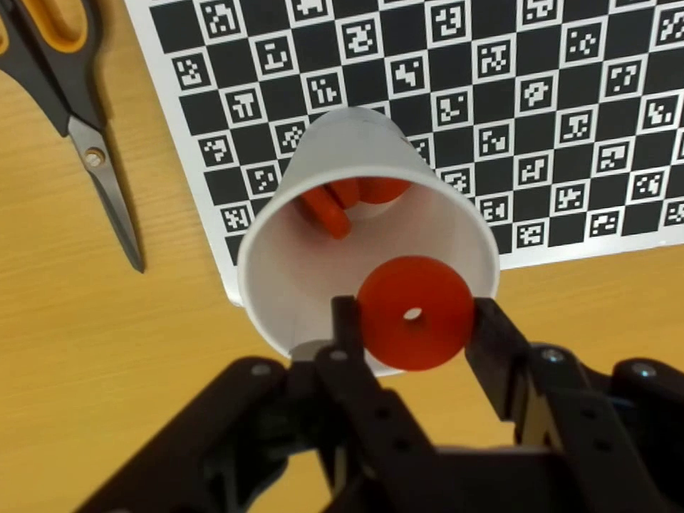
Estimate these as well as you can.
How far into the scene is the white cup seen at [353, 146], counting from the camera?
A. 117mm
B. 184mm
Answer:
B
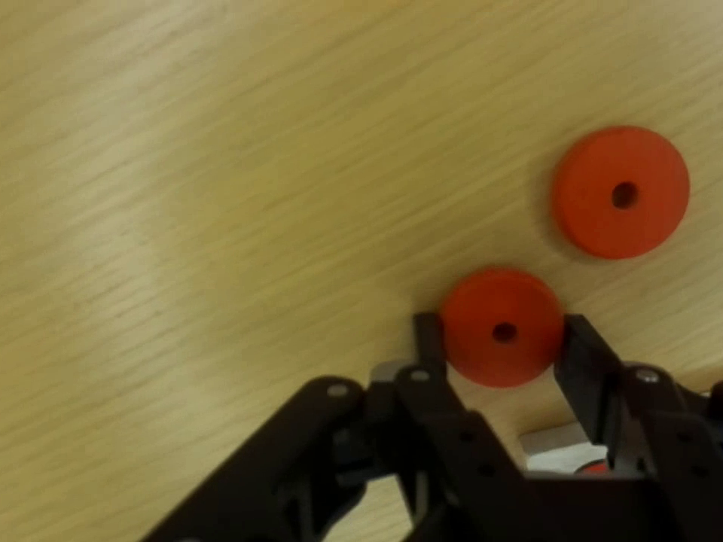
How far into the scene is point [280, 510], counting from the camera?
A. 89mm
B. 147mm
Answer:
A
